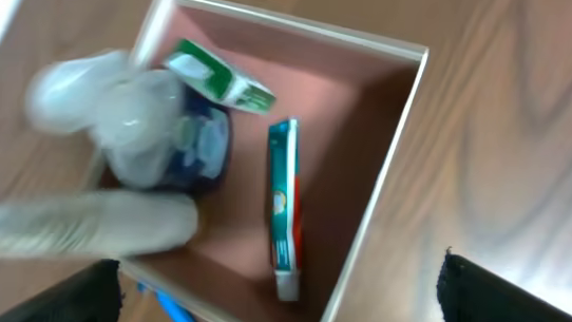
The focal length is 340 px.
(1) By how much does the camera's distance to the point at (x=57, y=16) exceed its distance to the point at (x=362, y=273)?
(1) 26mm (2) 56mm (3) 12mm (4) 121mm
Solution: 4
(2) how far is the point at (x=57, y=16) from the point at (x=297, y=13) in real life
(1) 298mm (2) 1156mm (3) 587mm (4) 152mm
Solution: 1
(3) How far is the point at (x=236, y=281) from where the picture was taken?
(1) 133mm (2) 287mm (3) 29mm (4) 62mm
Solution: 2
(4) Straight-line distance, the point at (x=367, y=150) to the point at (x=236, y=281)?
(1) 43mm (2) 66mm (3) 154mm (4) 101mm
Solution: 3
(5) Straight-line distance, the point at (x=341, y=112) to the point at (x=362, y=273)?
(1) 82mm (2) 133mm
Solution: 2
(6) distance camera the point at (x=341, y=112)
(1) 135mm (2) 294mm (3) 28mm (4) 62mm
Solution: 2
